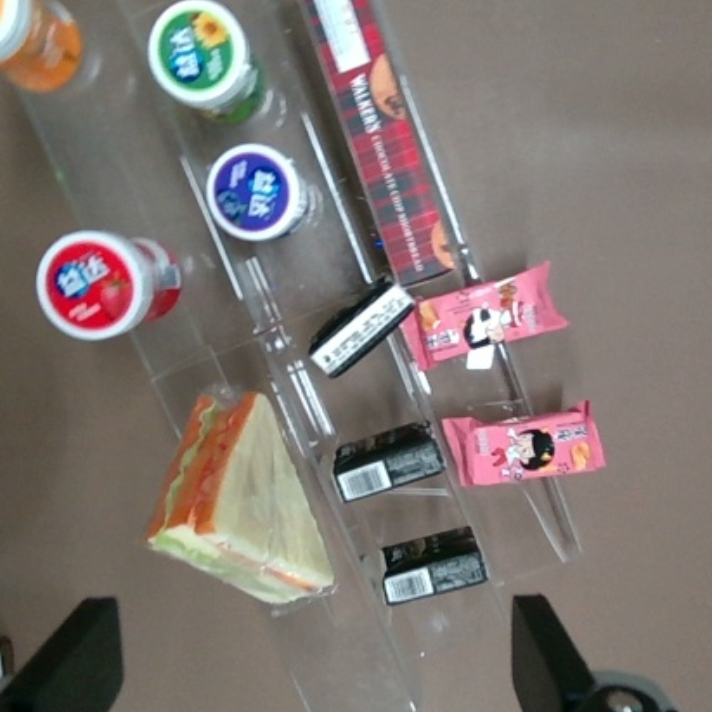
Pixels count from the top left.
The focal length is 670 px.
Q1. What side-to-side motion aligns the claw with the sandwich at 236,518? A rough figure will do. Reply in plain English.
A1. The left-right offset of the sandwich at 236,518 with respect to the end effector is 6 cm left.

Q2. How far are the pincers' tips from the pink snack packet at 558,442? A rough figure will do. Reply in plain English.
A2. Distance from the fingertips to the pink snack packet at 558,442: 40 cm.

Q3. What is the projected distance from the fingertips to the sandwich at 236,518 along the approach direction? A rough figure will do. Reply in plain English.
A3. The forward offset of the sandwich at 236,518 from the gripper's fingertips along the gripper's pointing direction is 19 cm.

